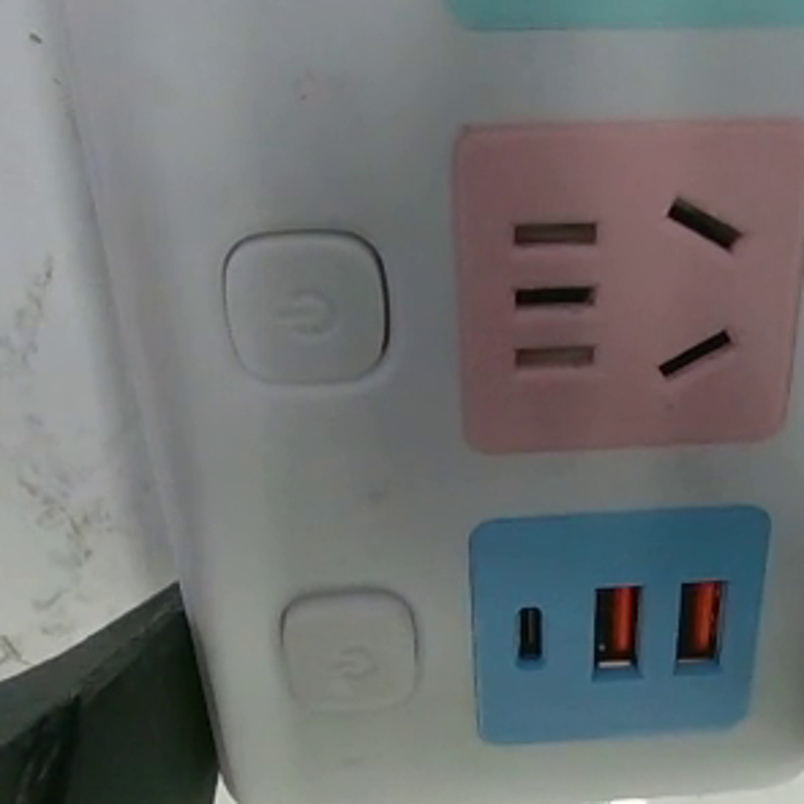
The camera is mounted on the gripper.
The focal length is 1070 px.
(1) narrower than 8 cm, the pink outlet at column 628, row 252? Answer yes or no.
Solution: yes
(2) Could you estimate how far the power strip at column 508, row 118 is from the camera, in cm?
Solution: approximately 9.4 cm
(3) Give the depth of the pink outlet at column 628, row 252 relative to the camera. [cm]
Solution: approximately 10.1 cm
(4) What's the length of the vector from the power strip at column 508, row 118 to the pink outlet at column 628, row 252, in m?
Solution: approximately 0.017 m
